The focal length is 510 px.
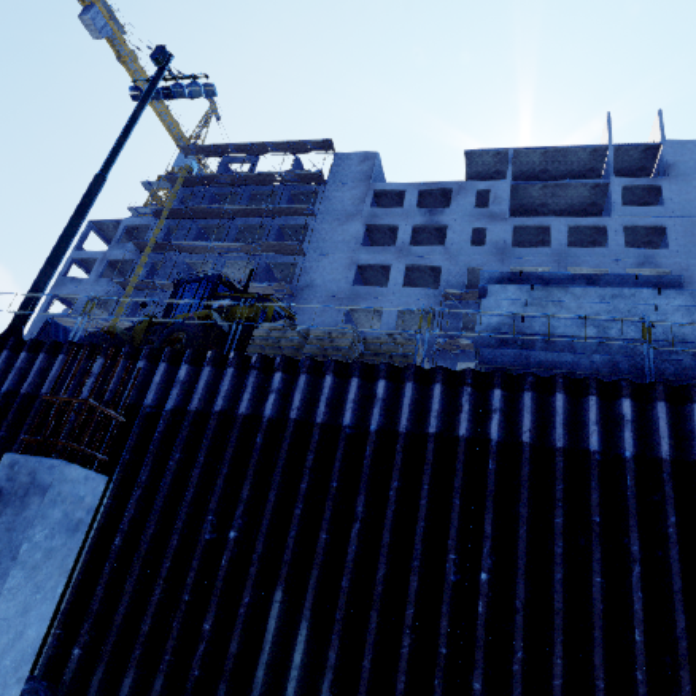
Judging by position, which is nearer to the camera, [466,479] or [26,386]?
[466,479]

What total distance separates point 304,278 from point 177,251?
37.6 ft

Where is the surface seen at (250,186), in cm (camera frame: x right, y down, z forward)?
(-907, -1524, 4838)

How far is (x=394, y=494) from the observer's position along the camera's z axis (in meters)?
8.05

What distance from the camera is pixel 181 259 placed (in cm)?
4601

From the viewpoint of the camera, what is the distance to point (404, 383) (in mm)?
8941

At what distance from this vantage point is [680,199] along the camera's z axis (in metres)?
36.2

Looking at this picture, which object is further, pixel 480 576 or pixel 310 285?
pixel 310 285

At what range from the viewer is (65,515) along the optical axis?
4.60m

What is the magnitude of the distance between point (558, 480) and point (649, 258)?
3380 cm

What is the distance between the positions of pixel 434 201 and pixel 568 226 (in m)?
12.1

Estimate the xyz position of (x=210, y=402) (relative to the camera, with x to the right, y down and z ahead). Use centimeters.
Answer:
(-258, 103, 989)

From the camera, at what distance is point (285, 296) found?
4088 cm

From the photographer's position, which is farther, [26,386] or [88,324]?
[88,324]

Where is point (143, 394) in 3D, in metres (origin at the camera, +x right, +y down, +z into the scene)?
(-3.99, 0.91, 10.37)

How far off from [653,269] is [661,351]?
3061cm

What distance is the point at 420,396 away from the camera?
8848 mm

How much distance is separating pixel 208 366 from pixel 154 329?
5881 mm

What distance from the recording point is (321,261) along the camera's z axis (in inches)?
1652

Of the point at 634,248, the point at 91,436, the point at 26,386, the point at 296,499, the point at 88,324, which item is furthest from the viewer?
the point at 88,324

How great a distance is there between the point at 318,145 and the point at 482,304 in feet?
137

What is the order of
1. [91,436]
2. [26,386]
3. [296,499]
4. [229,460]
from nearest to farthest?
1. [296,499]
2. [229,460]
3. [91,436]
4. [26,386]

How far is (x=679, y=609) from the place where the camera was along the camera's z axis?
6413mm
